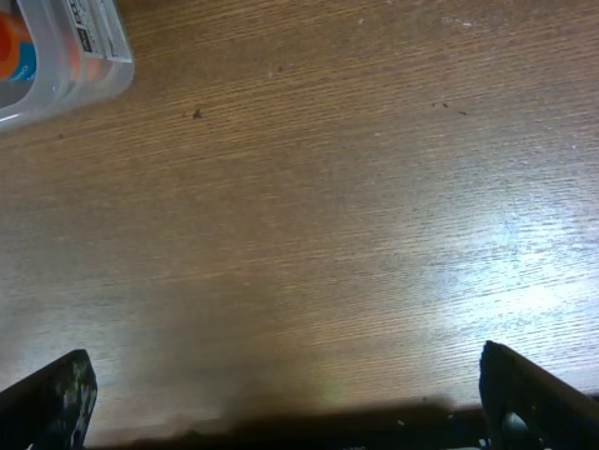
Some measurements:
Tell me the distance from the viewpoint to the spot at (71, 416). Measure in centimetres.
Close to 8.3 cm.
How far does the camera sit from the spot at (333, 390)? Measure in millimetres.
297 mm from the camera.
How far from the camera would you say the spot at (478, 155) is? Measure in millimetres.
242 mm from the camera.
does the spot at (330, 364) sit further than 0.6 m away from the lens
nope
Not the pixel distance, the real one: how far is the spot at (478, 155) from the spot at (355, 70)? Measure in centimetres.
Approximately 8.7 cm.
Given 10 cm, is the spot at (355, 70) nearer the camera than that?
nope
